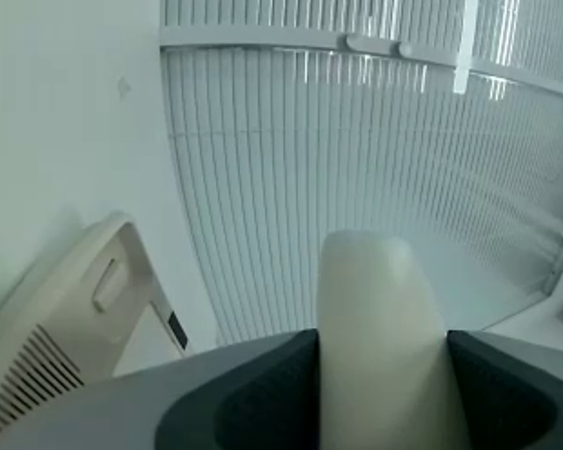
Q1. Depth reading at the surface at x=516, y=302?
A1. It's 96.8 centimetres away.

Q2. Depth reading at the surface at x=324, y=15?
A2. It's 42.1 centimetres away.

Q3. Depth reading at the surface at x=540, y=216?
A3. It's 72.7 centimetres away.

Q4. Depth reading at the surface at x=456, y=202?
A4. It's 64.6 centimetres away.

